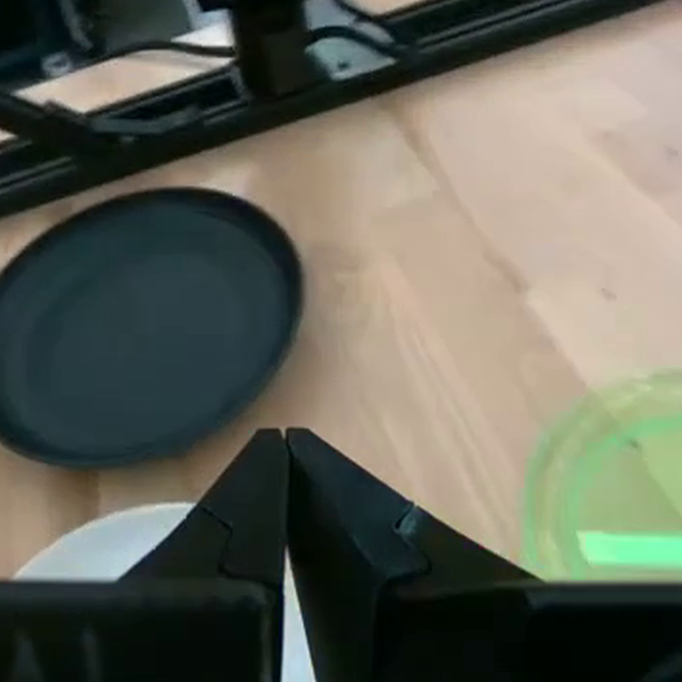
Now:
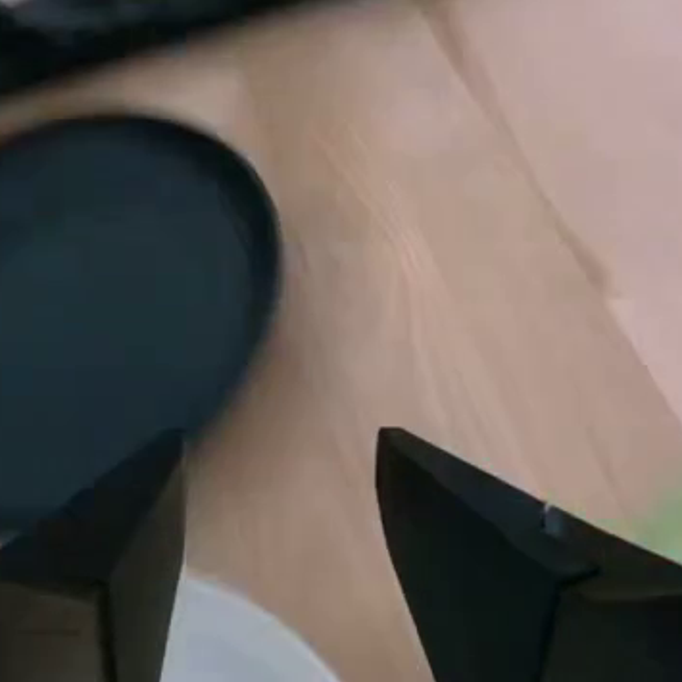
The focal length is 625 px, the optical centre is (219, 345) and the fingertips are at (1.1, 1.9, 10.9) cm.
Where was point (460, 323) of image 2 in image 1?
[426, 318]
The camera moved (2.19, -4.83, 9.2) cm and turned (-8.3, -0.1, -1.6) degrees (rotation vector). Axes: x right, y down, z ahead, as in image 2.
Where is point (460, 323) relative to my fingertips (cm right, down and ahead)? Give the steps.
Same point in image 1: (426, 318)
Lens distortion: small
With the camera's turn undone = (426, 318) rotated by (8.3, 0.1, 1.6) degrees = (433, 232)
Shift in y = 232 − 323 = -91 px
Pixels from centre = 232 − 345 = -113 px
Depth = (focal length × move down − pixels from centre × move ahead) ÷ shift = (625 × (-4.83) − (-113) × 9.2) ÷ (-91) = (-3018.75 − (-1039.6)) ÷ (-91) = -1979.15 ÷ (-91) = 21.7 cm
Right of the camera = (x − centre x) × depth ÷ focal length = (460 − 219) × 21.7 ÷ 625 = 8.4 cm
Down from the camera = (y − centre y) × depth ÷ focal length = (323 − 345) × 21.7 ÷ 625 = -0.8 cm
From the fingertips = (right, down, depth) − fingertips = (8.4, -0.8, 21.7) − (1.1, 1.9, 10.9) = (7.3, -2.7, 10.8) cm
Between the fingers? no
